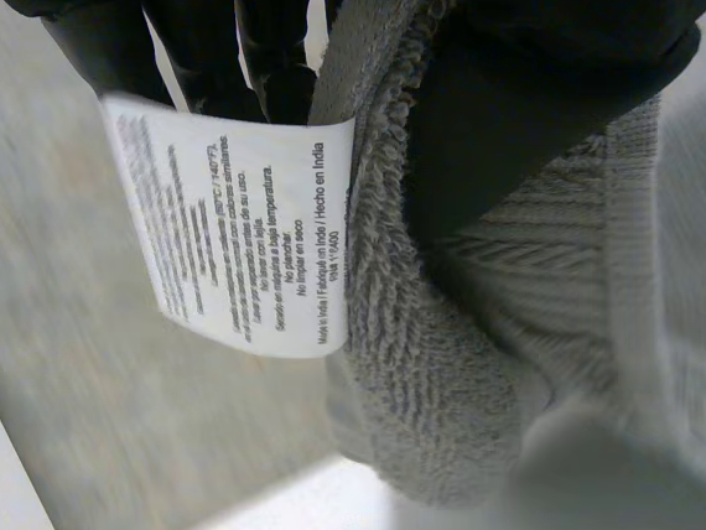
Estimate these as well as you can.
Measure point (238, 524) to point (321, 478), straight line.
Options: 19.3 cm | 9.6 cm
9.6 cm
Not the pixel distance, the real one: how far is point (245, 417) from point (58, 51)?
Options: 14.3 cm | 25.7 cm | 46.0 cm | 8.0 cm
46.0 cm
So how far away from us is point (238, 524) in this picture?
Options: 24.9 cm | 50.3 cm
50.3 cm
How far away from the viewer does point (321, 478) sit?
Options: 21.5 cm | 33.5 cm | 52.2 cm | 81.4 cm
52.2 cm
